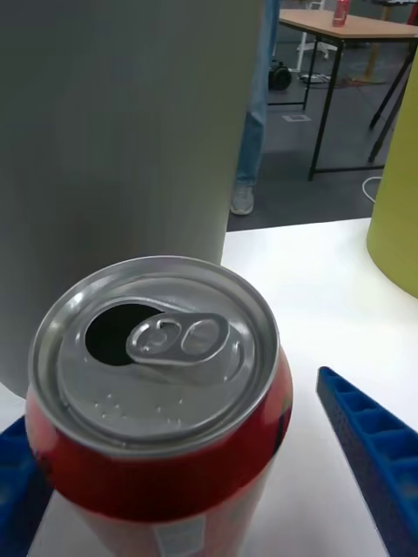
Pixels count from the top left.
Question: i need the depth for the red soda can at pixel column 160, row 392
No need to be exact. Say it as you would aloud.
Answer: sixty-eight millimetres

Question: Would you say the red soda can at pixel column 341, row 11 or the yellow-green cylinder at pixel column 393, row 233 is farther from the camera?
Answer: the red soda can

